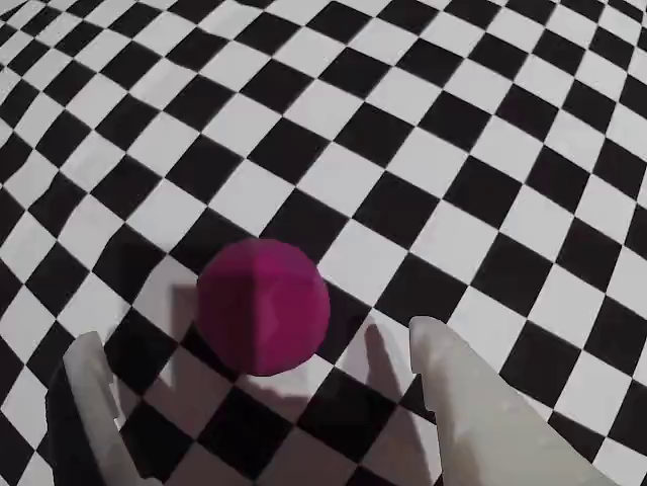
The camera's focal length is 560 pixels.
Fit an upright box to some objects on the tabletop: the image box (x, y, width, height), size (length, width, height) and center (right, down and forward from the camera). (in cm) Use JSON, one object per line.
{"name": "magenta ball", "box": [197, 239, 133, 137], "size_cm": [3.1, 3.1, 3.3], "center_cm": [-1.4, 1.9, 13.8]}

